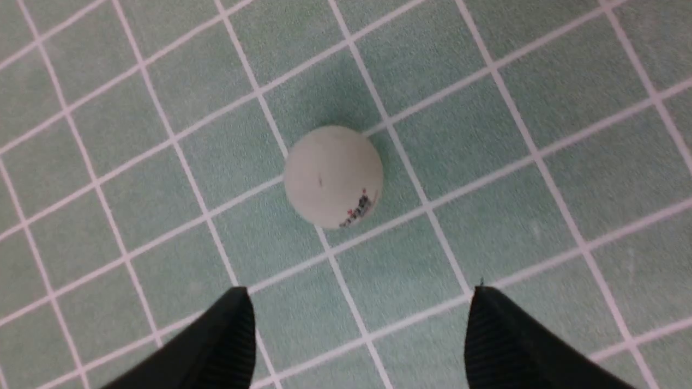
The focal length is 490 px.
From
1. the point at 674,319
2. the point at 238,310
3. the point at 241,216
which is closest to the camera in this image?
the point at 238,310

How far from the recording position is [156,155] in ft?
0.797

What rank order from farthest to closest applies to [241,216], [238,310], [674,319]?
[241,216]
[674,319]
[238,310]

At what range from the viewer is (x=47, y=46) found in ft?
0.852

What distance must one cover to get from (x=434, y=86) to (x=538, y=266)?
0.086 m

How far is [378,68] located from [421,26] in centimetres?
2.5

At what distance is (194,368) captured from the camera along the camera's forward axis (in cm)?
8.1

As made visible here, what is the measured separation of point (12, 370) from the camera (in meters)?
0.263

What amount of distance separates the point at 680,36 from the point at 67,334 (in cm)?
30.9

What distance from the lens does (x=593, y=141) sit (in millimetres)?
195

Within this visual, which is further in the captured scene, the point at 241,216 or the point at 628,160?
the point at 241,216

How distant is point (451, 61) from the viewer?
0.685ft

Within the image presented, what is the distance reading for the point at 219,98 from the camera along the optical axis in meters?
0.235

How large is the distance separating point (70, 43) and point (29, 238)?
104 mm

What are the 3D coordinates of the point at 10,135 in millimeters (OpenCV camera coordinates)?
(-179, -31, 265)

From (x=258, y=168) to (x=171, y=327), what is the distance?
0.291ft

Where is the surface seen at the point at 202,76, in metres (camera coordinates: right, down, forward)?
(-0.069, -0.057, 0.237)

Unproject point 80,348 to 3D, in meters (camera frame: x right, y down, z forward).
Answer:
(-0.135, 0.079, 0.252)

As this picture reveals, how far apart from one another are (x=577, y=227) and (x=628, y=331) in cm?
4.4

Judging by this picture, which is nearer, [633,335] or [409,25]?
[633,335]

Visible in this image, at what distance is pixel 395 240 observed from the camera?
0.213 meters

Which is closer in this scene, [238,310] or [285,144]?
[238,310]

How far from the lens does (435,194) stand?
209 millimetres
